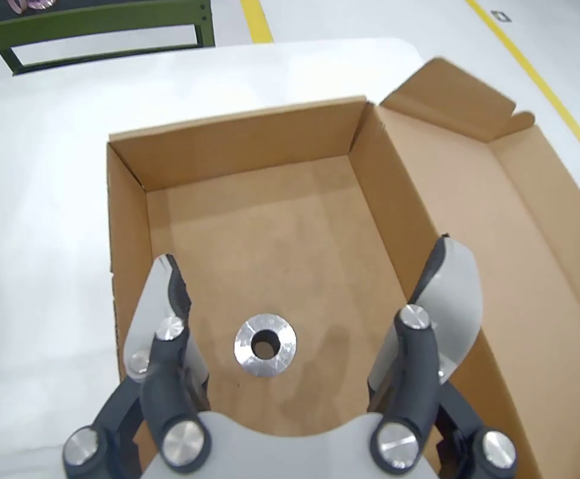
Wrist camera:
How much greater is the camera distance to pixel 244,303 than to pixel 511,351? Answer in mm.

66 mm

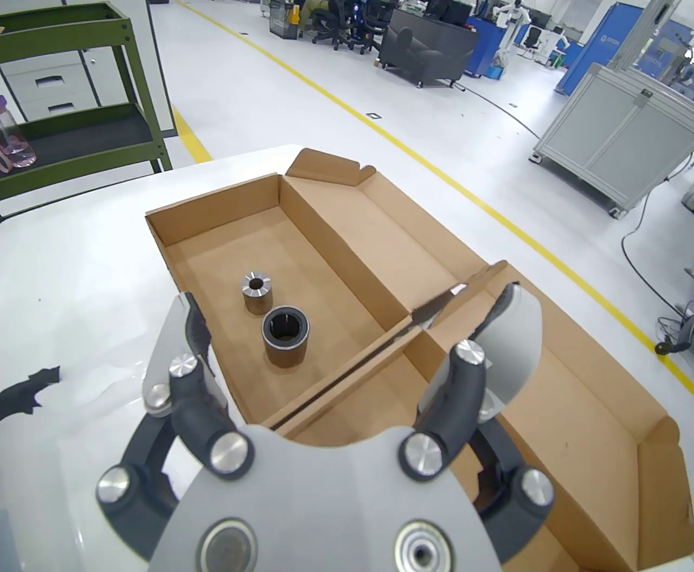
How much greater is the camera distance to pixel 393,150 than to the silver bushing located at 256,292? Answer in mm.

1496 mm

